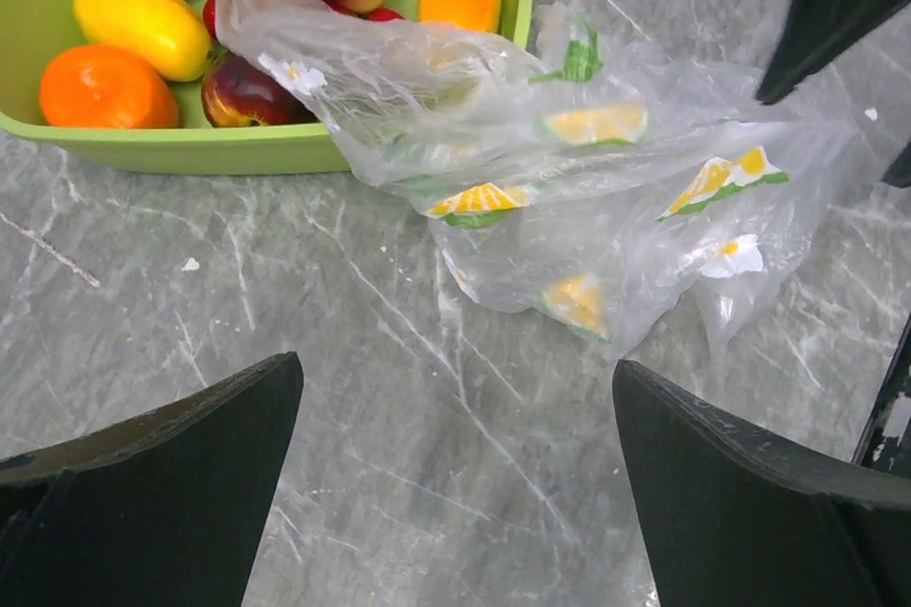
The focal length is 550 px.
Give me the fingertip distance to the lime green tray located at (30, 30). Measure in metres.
0.43 m
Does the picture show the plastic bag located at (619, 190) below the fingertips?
no
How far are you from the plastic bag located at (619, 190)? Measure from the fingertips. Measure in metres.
0.18 m
